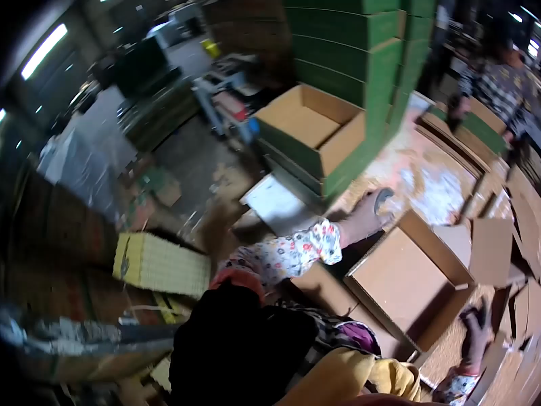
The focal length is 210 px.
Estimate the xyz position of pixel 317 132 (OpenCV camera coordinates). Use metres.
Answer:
(0.144, -0.225, 0.618)

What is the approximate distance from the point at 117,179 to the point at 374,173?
237.3 centimetres

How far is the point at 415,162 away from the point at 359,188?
0.327 m

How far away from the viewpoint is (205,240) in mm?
1435

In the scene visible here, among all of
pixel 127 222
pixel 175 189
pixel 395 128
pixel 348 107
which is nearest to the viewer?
pixel 348 107

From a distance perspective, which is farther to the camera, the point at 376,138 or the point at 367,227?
the point at 376,138

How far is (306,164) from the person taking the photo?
1.611 ft

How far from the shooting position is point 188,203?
5.691 ft

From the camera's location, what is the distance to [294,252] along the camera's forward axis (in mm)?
337

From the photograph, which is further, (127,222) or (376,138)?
(127,222)

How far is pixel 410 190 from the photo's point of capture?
2.285 feet

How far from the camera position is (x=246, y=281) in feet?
0.899

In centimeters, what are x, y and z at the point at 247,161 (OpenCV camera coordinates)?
(-18.5, -32.7, 161.4)

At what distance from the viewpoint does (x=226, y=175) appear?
1.718 m

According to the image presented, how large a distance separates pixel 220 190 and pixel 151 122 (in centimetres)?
111.7

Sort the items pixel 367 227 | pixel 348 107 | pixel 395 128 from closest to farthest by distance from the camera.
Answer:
pixel 367 227, pixel 348 107, pixel 395 128

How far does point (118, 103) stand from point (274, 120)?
2698mm

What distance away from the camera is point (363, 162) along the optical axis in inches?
27.62

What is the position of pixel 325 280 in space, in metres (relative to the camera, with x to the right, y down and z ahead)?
(0.146, 0.210, 0.521)

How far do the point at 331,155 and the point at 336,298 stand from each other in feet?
1.216

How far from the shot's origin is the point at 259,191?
0.823 m

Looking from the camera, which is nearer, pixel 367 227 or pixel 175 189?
pixel 367 227

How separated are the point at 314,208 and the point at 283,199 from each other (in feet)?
0.426
